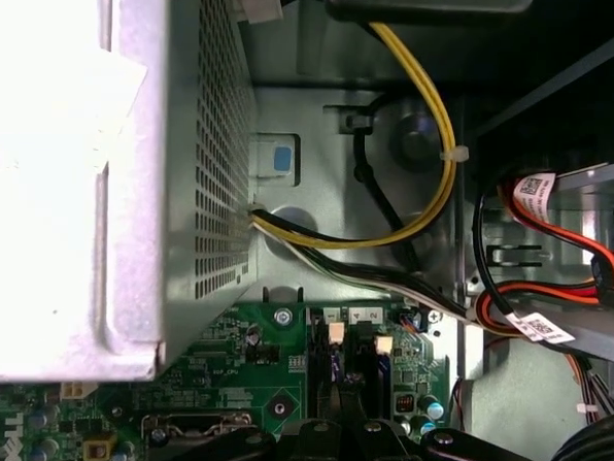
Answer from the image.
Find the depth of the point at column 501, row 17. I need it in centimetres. 6.0 centimetres
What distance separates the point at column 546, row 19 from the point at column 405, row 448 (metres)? 0.140 metres
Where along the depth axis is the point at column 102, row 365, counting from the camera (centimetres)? 5.2 centimetres
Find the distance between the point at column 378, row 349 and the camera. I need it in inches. 6.9 inches
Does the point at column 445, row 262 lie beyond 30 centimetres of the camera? No
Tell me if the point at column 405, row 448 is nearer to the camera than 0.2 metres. Yes
